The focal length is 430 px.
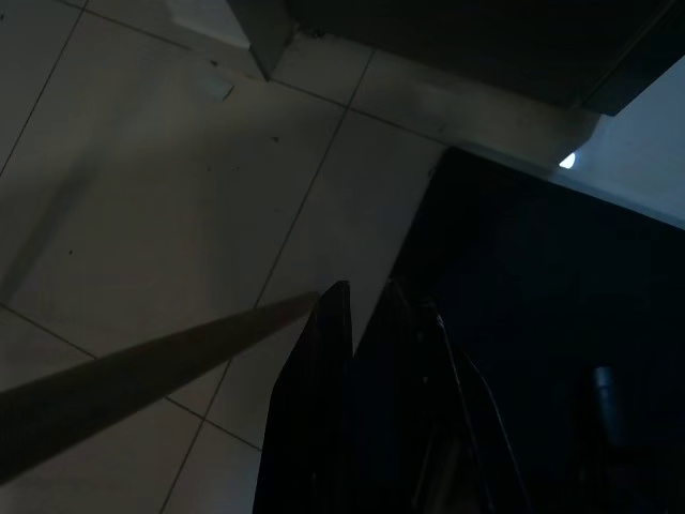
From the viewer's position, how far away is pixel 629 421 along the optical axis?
0.664 m

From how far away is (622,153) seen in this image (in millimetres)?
730

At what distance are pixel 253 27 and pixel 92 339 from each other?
0.659m

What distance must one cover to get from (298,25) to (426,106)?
30.9 cm

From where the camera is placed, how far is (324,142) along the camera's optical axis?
82.5 cm

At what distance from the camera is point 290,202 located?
2.682ft

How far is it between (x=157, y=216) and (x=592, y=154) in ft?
2.668

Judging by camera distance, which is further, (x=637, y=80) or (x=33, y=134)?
(x=33, y=134)

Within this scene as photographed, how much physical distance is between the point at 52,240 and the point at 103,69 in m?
0.377

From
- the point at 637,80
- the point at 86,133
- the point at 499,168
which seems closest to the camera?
the point at 637,80

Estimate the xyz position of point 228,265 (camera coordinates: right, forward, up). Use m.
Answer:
(-0.218, 0.818, -0.017)

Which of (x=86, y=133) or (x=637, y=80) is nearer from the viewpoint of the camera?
(x=637, y=80)

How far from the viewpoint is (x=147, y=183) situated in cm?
86.0

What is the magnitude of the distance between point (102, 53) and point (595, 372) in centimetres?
113.3

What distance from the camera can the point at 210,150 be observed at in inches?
33.57

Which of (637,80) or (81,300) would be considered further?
(81,300)

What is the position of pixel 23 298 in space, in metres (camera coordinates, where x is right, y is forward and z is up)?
(-0.655, 0.869, -0.087)

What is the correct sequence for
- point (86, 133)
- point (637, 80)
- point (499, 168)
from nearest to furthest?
1. point (637, 80)
2. point (499, 168)
3. point (86, 133)

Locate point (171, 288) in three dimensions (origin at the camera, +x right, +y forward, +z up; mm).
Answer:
(-331, 827, -63)

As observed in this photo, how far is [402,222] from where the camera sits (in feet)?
2.558

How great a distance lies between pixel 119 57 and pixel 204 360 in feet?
2.624

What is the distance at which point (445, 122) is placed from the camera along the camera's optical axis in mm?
796

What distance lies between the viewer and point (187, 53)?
2.900 ft
